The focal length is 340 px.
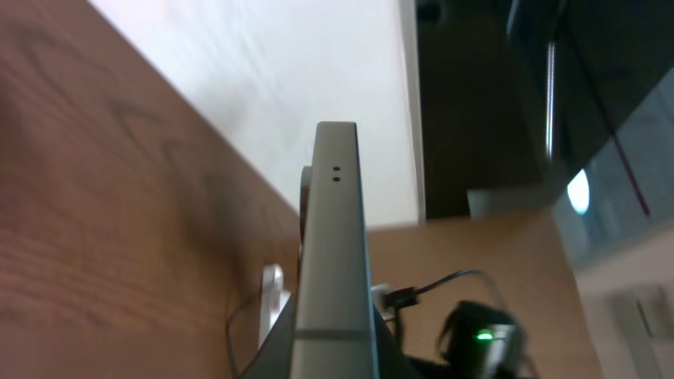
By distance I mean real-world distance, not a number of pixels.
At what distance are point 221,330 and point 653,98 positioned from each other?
9.531ft

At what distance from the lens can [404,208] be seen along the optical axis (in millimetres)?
1106

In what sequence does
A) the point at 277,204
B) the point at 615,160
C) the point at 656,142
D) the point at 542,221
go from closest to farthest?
the point at 277,204 < the point at 542,221 < the point at 656,142 < the point at 615,160

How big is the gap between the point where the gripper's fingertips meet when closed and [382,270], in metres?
1.096

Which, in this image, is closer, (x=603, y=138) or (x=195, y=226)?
(x=195, y=226)

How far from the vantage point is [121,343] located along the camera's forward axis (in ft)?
1.291

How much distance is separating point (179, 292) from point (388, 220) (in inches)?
31.51

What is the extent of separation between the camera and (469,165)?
132.6 cm

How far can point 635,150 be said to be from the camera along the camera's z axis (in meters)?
2.482

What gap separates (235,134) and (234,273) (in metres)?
0.273

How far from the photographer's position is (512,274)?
1040mm

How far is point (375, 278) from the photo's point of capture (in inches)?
45.24

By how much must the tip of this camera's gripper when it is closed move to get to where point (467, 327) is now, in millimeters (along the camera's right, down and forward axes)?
(132, 108, 255)

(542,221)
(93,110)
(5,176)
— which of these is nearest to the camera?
(5,176)

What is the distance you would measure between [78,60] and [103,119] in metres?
0.067

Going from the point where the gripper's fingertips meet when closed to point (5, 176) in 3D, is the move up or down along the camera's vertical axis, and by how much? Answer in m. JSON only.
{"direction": "up", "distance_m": 0.046}

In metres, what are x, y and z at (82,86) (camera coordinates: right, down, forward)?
(-0.290, -0.116, 0.382)

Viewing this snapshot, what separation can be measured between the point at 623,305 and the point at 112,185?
3.888 meters

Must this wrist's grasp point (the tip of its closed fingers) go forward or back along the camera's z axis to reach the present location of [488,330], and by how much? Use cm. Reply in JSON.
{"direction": "forward", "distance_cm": 24.9}

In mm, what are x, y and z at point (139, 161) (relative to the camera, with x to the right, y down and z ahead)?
(-268, -38, 454)

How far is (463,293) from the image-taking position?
1054 mm

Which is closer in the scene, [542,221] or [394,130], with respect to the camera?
[394,130]

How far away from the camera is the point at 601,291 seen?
2.659 meters

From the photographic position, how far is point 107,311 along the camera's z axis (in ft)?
1.246

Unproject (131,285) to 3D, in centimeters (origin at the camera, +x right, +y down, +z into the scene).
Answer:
(-25.7, 11.8, 41.6)

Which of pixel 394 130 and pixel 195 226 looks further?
pixel 394 130

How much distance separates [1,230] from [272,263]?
58.8 cm
